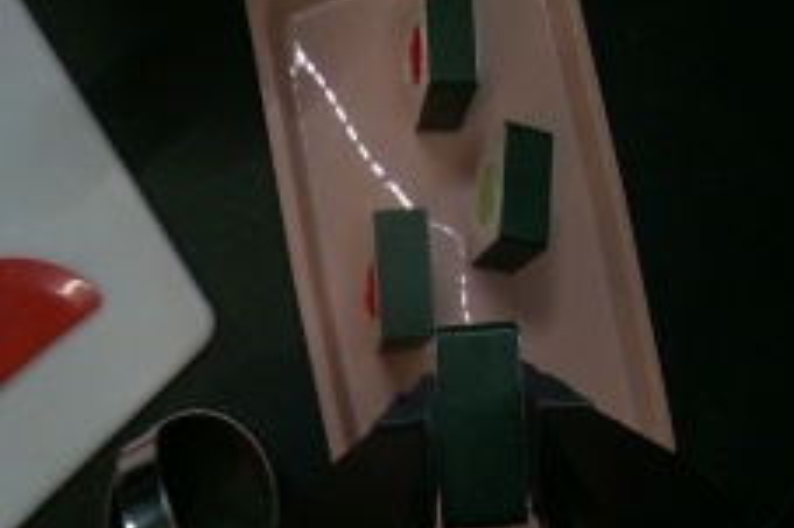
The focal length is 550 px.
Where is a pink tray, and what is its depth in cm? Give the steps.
Location: (330, 15)
Edge pixels: (287, 227), (612, 160)
Size in pixels = √((612 - 287)² + (227 - 160)²) = 332 px
Actual size ≈ 14.6 cm
Depth = focal length × actual size / size in pixels = 550 × 14.6 / 332 = 24.2 cm
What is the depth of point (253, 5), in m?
0.222
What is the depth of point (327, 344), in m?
0.220
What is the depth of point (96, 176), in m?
0.211
